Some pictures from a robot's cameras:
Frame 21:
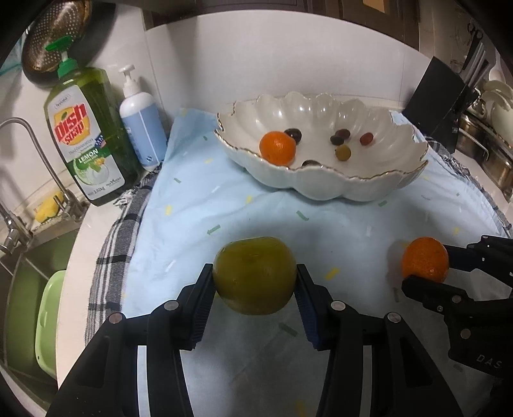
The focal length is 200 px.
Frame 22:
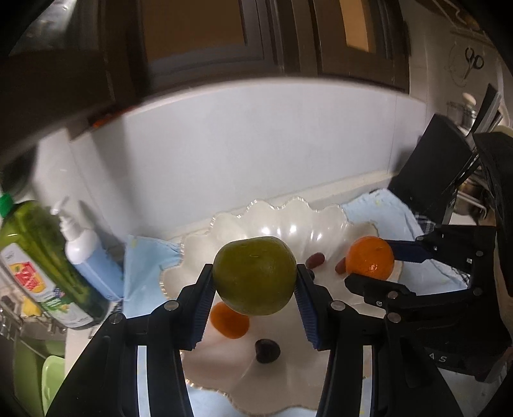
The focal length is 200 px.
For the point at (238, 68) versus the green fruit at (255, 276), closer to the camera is the green fruit at (255, 276).
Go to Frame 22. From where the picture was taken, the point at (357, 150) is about 332 millimeters away.
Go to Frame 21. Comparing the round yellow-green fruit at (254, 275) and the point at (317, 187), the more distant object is the point at (317, 187).
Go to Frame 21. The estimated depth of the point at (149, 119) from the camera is 237 millimeters.
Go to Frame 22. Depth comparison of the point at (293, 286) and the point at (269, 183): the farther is the point at (269, 183).
